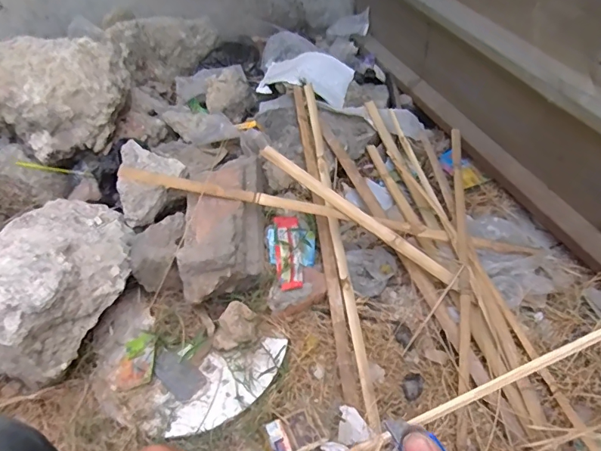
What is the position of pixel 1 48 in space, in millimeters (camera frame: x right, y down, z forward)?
(-730, -432, 1151)

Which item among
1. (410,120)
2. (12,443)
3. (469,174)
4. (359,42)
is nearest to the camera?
(12,443)

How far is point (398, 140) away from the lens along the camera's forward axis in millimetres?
1163

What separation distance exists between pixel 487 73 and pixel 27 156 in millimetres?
1117

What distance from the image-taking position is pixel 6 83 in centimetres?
107.7

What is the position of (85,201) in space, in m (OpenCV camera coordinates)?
(-0.473, -0.052, 1.025)

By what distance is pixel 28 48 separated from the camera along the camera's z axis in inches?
43.23

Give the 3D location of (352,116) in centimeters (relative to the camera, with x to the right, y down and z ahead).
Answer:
(14.6, -30.2, 124.5)

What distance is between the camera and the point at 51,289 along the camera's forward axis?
758mm

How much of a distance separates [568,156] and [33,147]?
118.5cm

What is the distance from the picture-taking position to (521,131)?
1001 mm

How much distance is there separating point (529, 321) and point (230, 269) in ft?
1.938

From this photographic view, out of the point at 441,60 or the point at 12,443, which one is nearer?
the point at 12,443

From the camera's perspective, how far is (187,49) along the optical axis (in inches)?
56.27

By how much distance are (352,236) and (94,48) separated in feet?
2.487

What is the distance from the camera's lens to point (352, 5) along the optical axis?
1553 mm

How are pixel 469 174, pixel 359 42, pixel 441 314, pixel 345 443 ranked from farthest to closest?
pixel 359 42 > pixel 469 174 > pixel 441 314 > pixel 345 443

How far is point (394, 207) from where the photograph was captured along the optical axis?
1.072 metres

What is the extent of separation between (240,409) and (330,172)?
1.891ft

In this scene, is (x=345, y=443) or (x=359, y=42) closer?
(x=345, y=443)

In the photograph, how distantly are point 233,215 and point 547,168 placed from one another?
676mm

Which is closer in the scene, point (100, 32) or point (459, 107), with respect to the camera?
point (459, 107)

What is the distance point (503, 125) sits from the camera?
3.431ft
